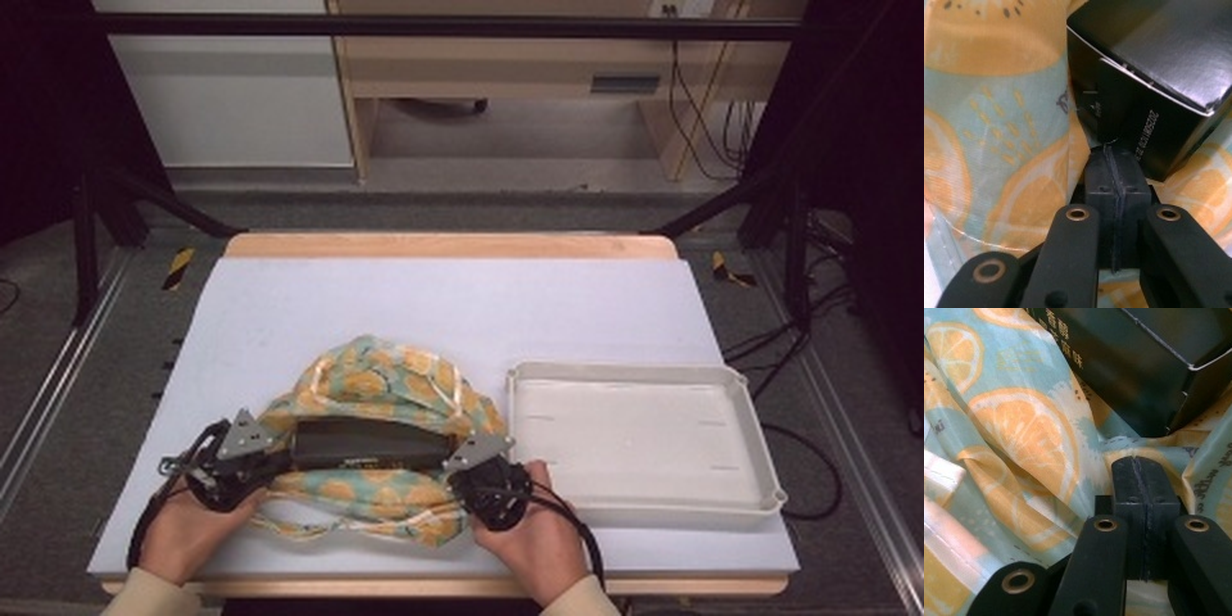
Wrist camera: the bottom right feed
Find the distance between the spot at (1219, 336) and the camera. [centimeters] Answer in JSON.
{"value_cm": 8.1}
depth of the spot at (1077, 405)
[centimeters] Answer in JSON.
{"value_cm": 11.2}
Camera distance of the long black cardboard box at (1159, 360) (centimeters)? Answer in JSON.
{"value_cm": 8.7}
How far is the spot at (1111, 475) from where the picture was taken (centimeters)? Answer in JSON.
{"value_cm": 9.2}
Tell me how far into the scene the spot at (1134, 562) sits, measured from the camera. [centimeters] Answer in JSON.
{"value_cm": 7.7}
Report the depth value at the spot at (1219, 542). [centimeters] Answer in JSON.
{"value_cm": 6.0}
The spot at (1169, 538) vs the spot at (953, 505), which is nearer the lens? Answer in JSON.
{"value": "spot at (1169, 538)"}
